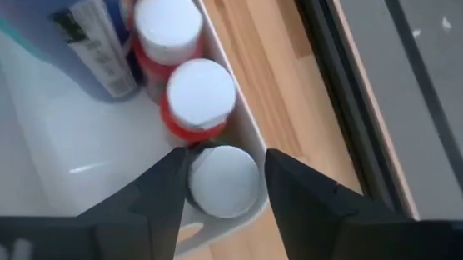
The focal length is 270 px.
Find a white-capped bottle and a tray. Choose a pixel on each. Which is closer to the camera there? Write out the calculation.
White-capped bottle: at (223, 181), depth: about 10.1 cm
Tray: at (74, 154), depth: about 19.3 cm
Depths: 10.1 < 19.3
Closer to the camera: white-capped bottle
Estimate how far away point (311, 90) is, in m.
0.23
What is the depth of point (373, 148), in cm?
20.8
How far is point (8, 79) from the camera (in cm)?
19.4
